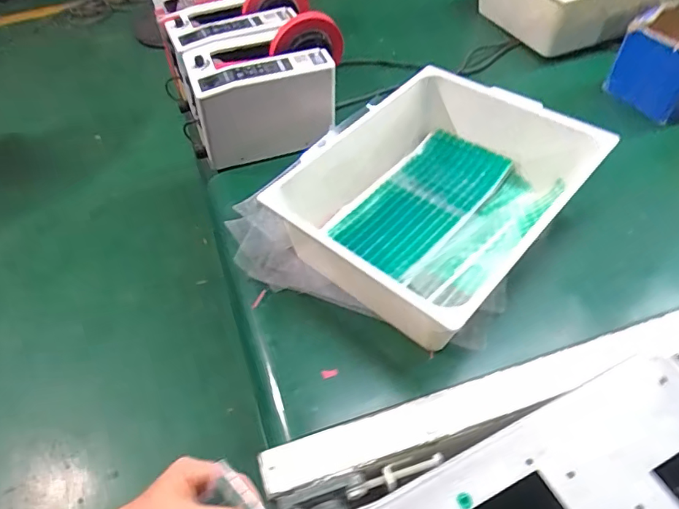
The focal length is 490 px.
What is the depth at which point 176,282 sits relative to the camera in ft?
5.28

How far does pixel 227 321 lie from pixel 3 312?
0.85 meters

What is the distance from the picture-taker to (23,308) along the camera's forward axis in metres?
1.70

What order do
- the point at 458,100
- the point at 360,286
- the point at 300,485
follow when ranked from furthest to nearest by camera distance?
the point at 458,100
the point at 360,286
the point at 300,485

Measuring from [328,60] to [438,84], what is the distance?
0.535ft

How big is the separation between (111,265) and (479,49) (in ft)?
4.47

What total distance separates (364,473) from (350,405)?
72mm

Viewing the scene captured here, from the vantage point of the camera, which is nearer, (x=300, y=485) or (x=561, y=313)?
(x=300, y=485)

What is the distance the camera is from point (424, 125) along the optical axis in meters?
0.76

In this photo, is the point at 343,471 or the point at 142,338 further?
the point at 142,338

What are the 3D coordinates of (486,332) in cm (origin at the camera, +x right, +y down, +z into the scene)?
(17.4, 9.2, 59.8)

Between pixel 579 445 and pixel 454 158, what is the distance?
46.5 cm

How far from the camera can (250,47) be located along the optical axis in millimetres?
773

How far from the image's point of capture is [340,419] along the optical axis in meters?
0.54

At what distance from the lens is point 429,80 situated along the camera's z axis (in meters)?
0.72

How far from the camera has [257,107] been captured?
732 mm

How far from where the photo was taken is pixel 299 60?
735 mm

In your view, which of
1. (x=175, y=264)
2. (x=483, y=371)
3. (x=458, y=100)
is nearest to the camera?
(x=483, y=371)

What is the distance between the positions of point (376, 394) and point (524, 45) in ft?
2.51

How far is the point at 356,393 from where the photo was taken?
1.819 ft

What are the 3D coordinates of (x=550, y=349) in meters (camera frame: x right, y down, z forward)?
(0.241, 0.109, 0.580)

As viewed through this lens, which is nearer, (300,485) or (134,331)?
(300,485)

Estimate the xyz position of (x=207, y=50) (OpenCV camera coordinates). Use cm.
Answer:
(-19.6, -30.2, 71.9)
